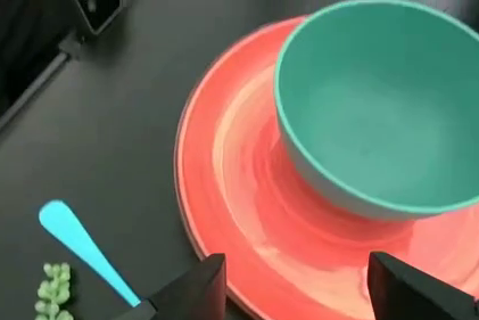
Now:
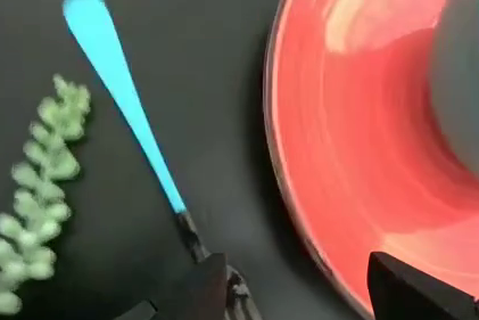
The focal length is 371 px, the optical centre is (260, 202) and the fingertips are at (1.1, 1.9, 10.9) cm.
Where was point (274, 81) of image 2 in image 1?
[185, 208]
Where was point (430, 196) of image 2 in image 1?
[341, 238]
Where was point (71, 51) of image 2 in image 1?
[49, 242]
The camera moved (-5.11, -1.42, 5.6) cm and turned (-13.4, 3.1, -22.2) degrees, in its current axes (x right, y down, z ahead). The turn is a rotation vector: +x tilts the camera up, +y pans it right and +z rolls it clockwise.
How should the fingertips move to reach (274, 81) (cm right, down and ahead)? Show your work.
Same point in image 1: (185, 208)
Lens distortion: small
Corrected for the turn = (185, 208) rotated by (13.4, -3.1, 22.2) degrees = (182, 87)
Shift in x = 182 - 274 = -92 px
Pixels from centre = 182 - 260 = -78 px
Depth = (focal length * move right - pixels from centre * move ahead) / shift = (371 * (-5.11) - (-78) * 5.6) / (-92) = (-1895.81 - (-436.8)) / (-92) = -1459.01 / (-92) = 15.9 cm
Right of the camera = (x - centre x) * depth / focal length = (274 - 260) * 15.9 / 371 = 0.6 cm
Down from the camera = (y - centre y) * depth / focal length = (81 - 202) * 15.9 / 371 = -5.2 cm
Offset = (right, down, depth) - fingertips = (0.6, -5.2, 15.9) - (1.1, 1.9, 10.9) = (-0.5, -7.1, 5.0) cm
Between the fingers? no
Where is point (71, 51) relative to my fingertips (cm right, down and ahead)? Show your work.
Same point in image 1: (49, 242)
Lens distortion: small
Corrected for the turn = (49, 242) rotated by (13.4, -3.1, 22.2) degrees = (33, 64)
Shift in x = 33 - 71 = -38 px
Pixels from centre = 33 - 260 = -227 px
Depth = (focal length * move right - pixels from centre * move ahead) / shift = (371 * (-5.11) - (-227) * 5.6) / (-38) = (-1895.81 - (-1271.2)) / (-38) = -624.61 / (-38) = 16.4 cm
Right of the camera = (x - centre x) * depth / focal length = (71 - 260) * 16.4 / 371 = -8.4 cm
Down from the camera = (y - centre y) * depth / focal length = (51 - 202) * 16.4 / 371 = -6.7 cm
Offset = (right, down, depth) - fingertips = (-8.4, -6.7, 16.4) - (1.1, 1.9, 10.9) = (-9.5, -8.6, 5.5) cm
Between the fingers? no
